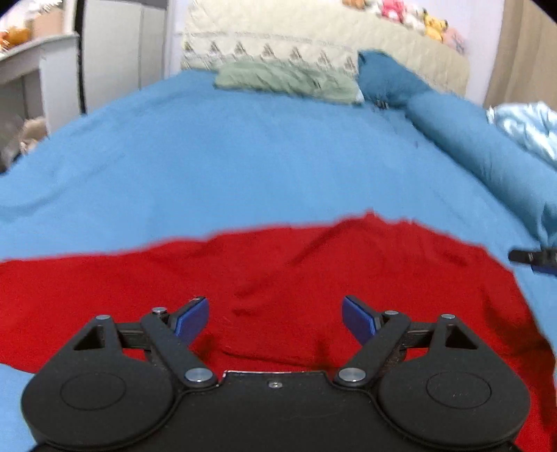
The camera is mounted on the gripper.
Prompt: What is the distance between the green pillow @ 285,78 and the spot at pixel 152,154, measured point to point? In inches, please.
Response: 31 inches

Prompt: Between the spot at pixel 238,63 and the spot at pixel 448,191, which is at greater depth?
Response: the spot at pixel 238,63

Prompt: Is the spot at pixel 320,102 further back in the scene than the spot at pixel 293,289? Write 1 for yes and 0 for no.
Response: 1

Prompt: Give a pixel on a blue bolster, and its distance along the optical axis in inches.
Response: 480,149, 21 inches

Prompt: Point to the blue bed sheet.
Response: 243,167

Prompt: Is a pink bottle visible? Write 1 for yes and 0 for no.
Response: 0

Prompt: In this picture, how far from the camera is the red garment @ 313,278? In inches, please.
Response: 10 inches

